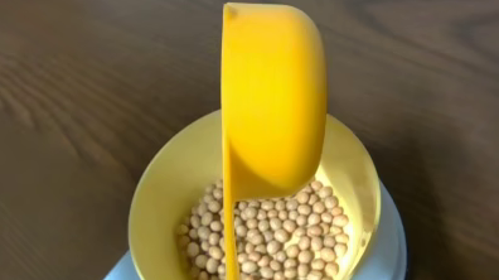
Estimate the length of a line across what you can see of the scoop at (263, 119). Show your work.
Actual span: about 3.1 cm
Edge pixels: (222, 119), (325, 119)
Span in the image = 325 - 222 = 103 px
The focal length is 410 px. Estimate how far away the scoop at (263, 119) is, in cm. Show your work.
Depth = focal length * actual span / span in the image = 410 * 3.1 / 103 = 12.3 cm
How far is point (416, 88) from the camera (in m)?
0.298
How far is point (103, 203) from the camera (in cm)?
32.3
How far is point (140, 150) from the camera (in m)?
0.341
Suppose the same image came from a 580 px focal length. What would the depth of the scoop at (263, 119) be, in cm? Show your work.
Depth = focal length * actual span / span in the image = 580 * 3.1 / 103 = 17.5 cm
